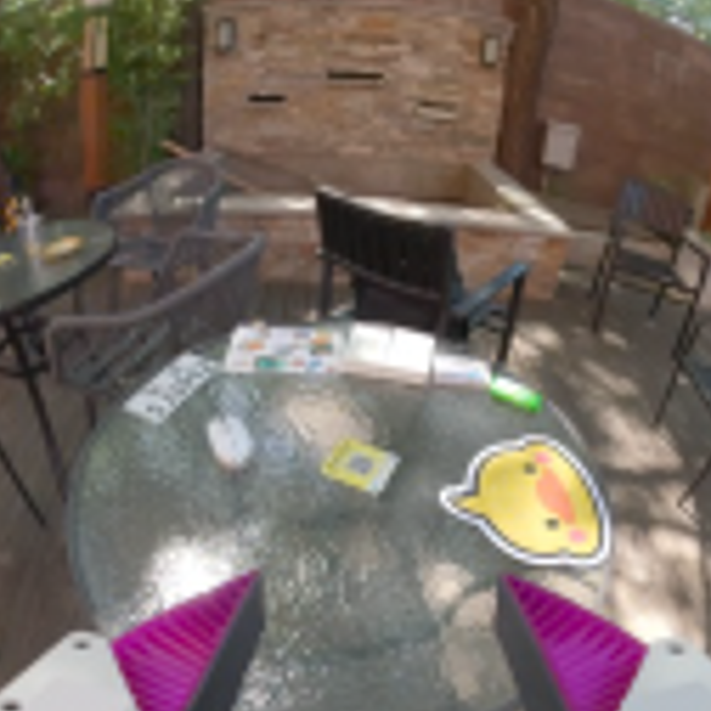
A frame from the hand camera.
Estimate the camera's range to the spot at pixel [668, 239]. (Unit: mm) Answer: It's 3643 mm away.
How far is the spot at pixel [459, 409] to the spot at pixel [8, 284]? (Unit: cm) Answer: Looks like 127.2 cm.
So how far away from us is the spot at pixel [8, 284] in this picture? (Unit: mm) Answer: Around 1156 mm.
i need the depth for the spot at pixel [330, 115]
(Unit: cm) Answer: I'd estimate 395.0 cm.
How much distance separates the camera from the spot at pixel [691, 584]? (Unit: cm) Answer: I'd estimate 122.6 cm.
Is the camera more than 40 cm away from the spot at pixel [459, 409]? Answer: yes
